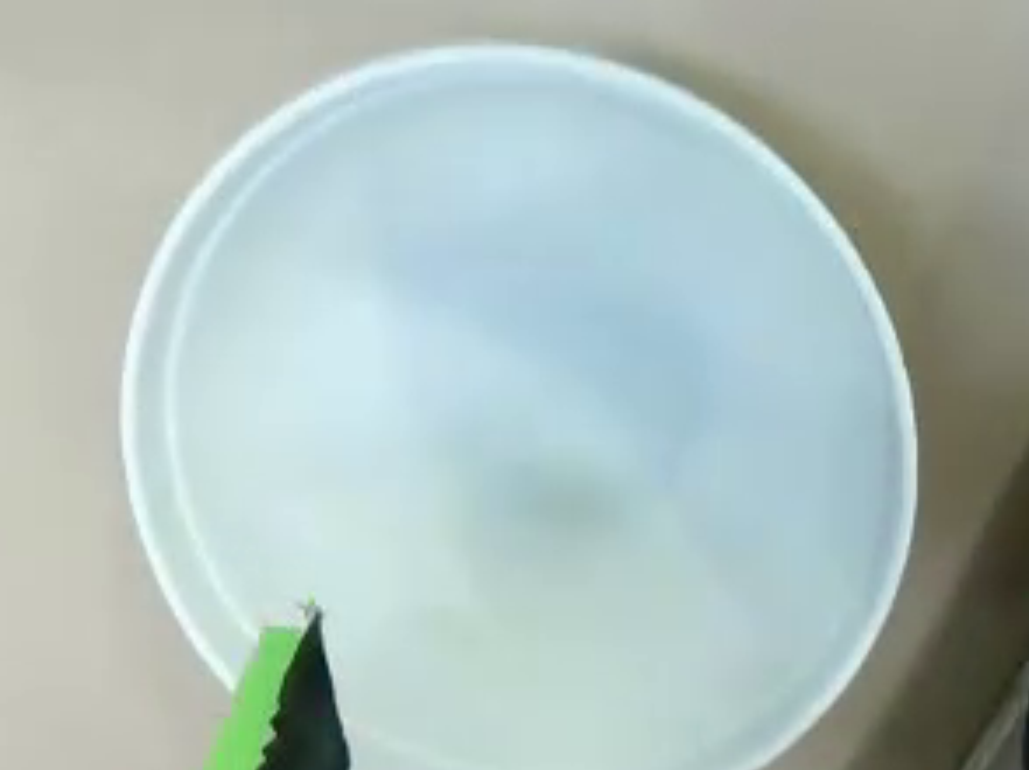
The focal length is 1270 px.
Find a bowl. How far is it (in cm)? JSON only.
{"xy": [519, 428], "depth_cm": 21.8}
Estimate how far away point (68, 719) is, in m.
0.241
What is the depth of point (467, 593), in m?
0.225
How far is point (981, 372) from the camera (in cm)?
20.8
